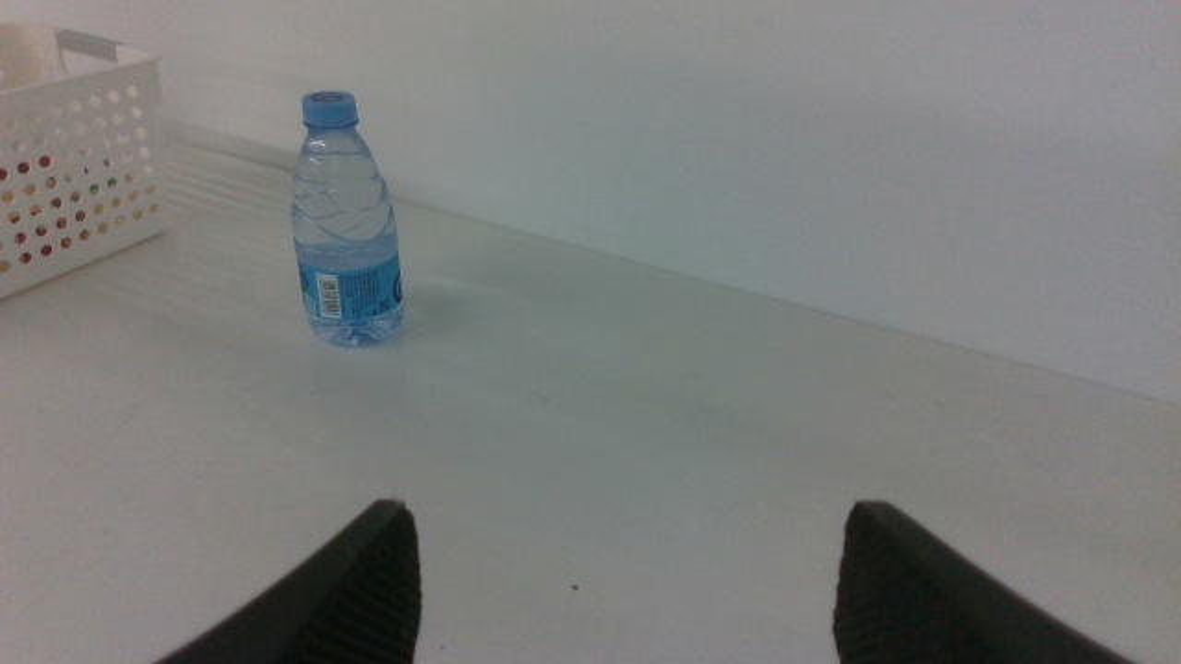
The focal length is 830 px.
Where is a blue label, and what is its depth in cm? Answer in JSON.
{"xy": [351, 296], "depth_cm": 54.9}
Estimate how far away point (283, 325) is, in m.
0.593
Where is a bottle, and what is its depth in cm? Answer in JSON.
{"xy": [342, 209], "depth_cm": 52.4}
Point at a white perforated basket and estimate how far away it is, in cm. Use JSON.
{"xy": [80, 83], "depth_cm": 58.8}
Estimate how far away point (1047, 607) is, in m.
0.405
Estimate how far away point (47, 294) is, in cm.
61.0
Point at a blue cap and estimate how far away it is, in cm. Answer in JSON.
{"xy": [329, 107], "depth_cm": 50.2}
